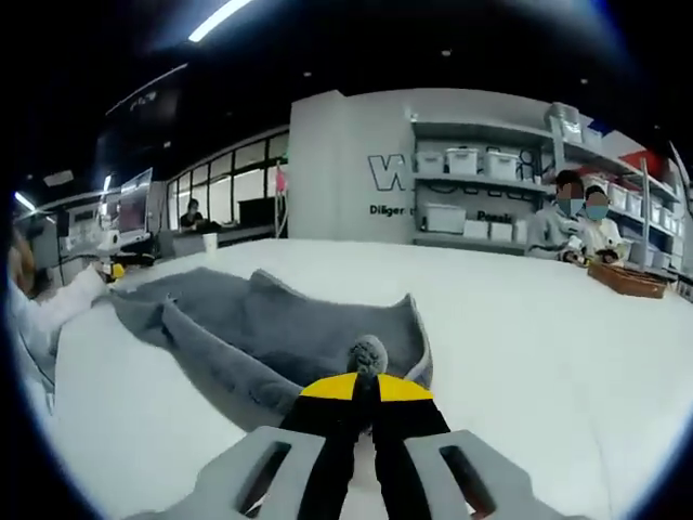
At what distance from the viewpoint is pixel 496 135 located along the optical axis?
1.769 m

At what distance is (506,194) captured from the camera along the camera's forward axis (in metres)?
2.128

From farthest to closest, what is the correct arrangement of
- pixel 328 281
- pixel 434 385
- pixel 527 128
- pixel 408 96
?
pixel 408 96, pixel 527 128, pixel 328 281, pixel 434 385

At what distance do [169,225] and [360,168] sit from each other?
6.502m

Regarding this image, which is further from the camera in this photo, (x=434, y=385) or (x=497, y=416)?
(x=434, y=385)

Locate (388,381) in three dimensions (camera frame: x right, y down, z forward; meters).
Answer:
(0.014, 0.052, 0.098)

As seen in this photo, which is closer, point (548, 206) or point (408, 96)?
point (548, 206)

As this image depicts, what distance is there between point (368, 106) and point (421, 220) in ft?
5.537

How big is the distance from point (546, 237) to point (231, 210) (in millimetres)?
5192

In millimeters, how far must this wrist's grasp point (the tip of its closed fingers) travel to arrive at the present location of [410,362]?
89

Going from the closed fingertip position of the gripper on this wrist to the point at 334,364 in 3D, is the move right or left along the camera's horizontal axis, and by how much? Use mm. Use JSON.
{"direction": "left", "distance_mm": 35}

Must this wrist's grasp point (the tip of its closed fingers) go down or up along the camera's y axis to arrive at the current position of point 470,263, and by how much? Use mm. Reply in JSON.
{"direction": "up", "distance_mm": 80}

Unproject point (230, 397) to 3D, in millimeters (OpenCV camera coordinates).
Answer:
(-103, 100, 142)

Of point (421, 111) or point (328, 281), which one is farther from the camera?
point (421, 111)

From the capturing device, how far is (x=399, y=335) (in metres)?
0.253

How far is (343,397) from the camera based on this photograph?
85 mm

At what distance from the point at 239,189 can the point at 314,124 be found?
7.967 feet

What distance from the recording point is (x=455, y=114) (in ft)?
6.888

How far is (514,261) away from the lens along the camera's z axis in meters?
0.736

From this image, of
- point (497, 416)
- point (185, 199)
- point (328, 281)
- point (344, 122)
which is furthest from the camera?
point (185, 199)

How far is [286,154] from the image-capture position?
11.655ft

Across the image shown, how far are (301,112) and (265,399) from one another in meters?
3.441

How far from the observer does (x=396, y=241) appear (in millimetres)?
2736

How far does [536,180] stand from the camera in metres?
1.672

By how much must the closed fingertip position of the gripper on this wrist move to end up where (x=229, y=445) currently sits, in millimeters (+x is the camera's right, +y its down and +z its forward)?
(-103, 67, -21)

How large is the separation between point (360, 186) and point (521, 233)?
1949 mm

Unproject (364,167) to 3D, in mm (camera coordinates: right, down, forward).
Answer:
(65, -1295, 2645)
